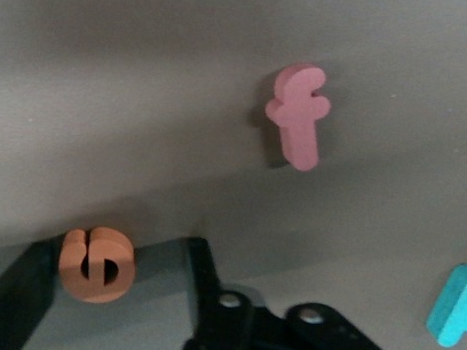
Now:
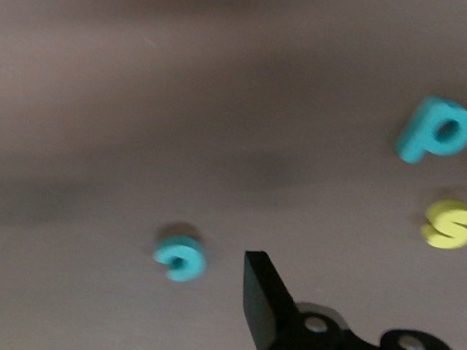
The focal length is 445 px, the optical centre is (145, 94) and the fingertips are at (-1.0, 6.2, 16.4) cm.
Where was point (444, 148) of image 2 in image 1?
out of view
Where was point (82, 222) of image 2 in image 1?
out of view
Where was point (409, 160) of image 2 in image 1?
[447, 344]
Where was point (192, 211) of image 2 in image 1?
out of view
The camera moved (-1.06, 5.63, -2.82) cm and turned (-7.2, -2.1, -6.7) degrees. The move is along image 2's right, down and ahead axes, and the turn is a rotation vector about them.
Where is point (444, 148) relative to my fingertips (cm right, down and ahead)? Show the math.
In image 1: out of view, so can't triangulate
Depth by eye ≈ 19.9 cm
Right of the camera = (x − centre x) × depth / focal length = (444 − 145) × 19.9 / 445 = 13.4 cm
Down from the camera = (y − centre y) × depth / focal length = (148 − 94) × 19.9 / 445 = 2.4 cm
From the fingertips = (right, down, depth) − fingertips = (13.4, 2.4, 19.9) − (-1.0, 6.2, 16.4) = (14.4, -3.8, 3.5) cm
Between the fingers? no
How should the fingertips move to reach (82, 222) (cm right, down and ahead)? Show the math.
In image 1: out of view, so can't triangulate
Depth by eye ≈ 22.6 cm
Right of the camera = (x − centre x) × depth / focal length = (82 − 145) × 22.6 / 445 = -3.2 cm
Down from the camera = (y − centre y) × depth / focal length = (222 − 94) × 22.6 / 445 = 6.5 cm
From the fingertips = (right, down, depth) − fingertips = (-3.2, 6.5, 22.6) − (-1.0, 6.2, 16.4) = (-2.2, 0.3, 6.2) cm
Between the fingers? no
